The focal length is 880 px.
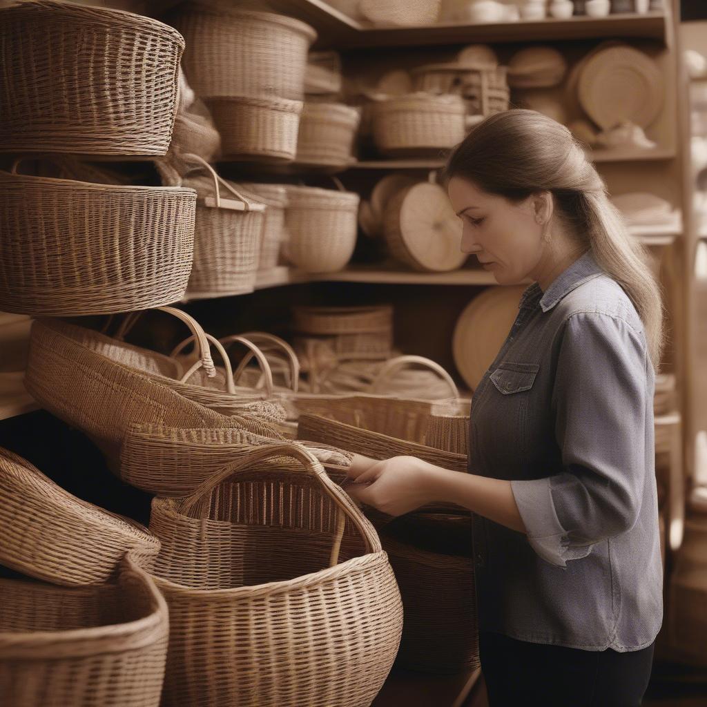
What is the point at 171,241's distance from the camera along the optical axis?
1818 mm

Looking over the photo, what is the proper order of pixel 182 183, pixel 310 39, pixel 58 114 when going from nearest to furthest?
pixel 58 114
pixel 182 183
pixel 310 39

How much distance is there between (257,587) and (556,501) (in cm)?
45

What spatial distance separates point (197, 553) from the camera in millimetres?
1566

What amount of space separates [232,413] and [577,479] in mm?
808

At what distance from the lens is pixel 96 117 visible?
1635mm

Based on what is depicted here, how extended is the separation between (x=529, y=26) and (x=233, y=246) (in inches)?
72.0

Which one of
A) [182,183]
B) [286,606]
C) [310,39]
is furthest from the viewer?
[310,39]

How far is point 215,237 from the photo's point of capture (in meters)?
2.30

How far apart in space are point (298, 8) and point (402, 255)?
103 centimetres

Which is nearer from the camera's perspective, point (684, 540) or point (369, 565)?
point (369, 565)

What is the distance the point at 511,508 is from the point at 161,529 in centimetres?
62

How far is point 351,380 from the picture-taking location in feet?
10.7

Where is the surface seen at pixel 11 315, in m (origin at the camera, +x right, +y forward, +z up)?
(-0.85, 2.18, 0.09)

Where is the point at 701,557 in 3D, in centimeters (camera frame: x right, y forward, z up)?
(120, 302, -70)

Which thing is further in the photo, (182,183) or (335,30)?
(335,30)

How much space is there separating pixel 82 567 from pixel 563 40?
3234 millimetres

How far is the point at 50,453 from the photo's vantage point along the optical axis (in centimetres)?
231

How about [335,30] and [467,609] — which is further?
[335,30]

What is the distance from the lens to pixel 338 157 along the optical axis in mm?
3271

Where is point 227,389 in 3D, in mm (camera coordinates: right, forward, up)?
(-298, 2086, -86)

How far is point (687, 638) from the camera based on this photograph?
9.78ft

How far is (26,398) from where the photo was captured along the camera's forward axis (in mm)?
1925
